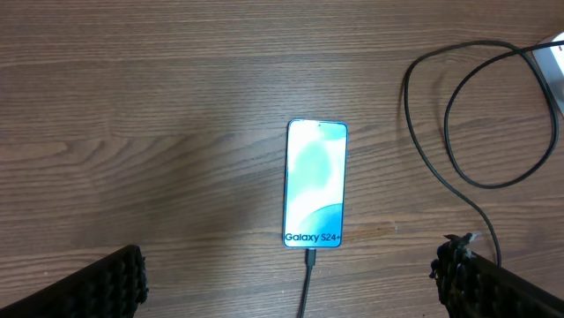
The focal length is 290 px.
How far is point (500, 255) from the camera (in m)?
0.401
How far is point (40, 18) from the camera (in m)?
0.311
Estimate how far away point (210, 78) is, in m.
0.340
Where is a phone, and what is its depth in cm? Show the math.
Pixel: (318, 138)
Edges: (312, 247), (318, 121)
Size in pixels = √((318 - 312)² + (247 - 121)²) = 126 px
Real size ≈ 15.6 cm
Distance = focal length · real size / size in pixels = 290 · 15.6 / 126 = 35.9 cm
